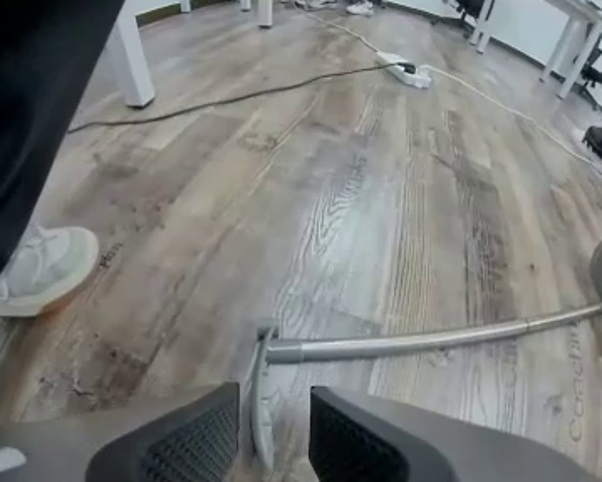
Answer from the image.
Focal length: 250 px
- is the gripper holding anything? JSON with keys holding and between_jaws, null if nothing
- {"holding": null, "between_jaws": "end of a light grey crosspiece"}
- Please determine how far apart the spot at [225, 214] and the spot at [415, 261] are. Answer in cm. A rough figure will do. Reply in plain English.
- Straight-line distance, the spot at [225, 214] to the spot at [415, 261]: 24 cm.
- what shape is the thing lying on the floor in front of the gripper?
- It's T-shaped, a long thin pole with a short piece across its end.
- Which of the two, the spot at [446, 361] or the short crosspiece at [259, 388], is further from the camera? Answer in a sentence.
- Of the two, the spot at [446, 361] and the short crosspiece at [259, 388], the farther is the spot at [446, 361].
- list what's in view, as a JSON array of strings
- ["wood-look floor", "metal pole with crosspiece", "gripper jaws", "power strip", "cables", "white table legs", "shoes", "office chairs"]
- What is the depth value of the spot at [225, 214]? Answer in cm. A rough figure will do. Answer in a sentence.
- From the viewpoint of this photo, the spot at [225, 214] is 31 cm away.
